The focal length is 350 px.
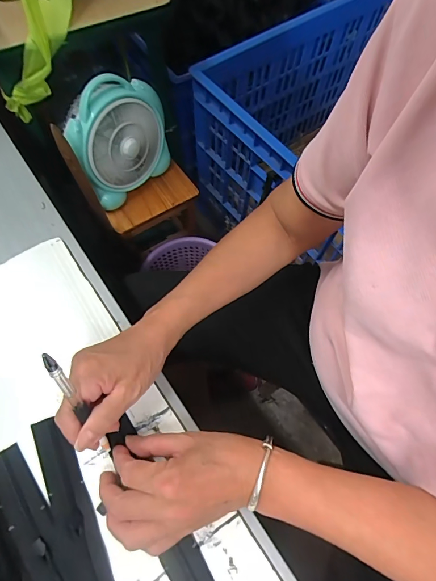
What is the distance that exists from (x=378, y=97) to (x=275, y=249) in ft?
0.641

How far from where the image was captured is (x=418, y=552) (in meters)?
0.257

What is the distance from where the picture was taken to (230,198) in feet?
3.405

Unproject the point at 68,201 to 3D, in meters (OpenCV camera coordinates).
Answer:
(-0.340, -0.202, 0.797)

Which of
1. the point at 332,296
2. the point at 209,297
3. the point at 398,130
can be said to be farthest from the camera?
the point at 332,296

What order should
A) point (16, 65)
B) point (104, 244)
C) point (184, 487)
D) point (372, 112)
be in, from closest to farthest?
point (372, 112)
point (184, 487)
point (16, 65)
point (104, 244)

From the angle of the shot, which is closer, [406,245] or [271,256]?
[406,245]

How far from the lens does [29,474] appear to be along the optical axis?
32.1cm

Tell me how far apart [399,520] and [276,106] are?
3.584ft

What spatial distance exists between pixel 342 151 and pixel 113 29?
22.59 inches

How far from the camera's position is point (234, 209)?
3.416ft

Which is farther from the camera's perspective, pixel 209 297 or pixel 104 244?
pixel 104 244

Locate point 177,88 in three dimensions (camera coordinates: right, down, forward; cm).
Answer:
(-10.9, -55.1, 95.3)

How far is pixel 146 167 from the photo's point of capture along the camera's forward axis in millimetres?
823

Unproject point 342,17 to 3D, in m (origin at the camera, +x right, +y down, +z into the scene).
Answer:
(0.337, -0.740, 0.947)

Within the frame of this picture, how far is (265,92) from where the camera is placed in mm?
992

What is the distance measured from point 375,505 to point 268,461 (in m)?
0.089

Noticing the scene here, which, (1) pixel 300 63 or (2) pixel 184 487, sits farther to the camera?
(1) pixel 300 63

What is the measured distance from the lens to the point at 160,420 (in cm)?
34.9

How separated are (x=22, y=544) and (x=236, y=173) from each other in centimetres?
83.4

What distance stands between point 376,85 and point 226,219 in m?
0.890

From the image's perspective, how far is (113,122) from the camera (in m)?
0.749

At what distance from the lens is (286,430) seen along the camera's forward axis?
1.045 m
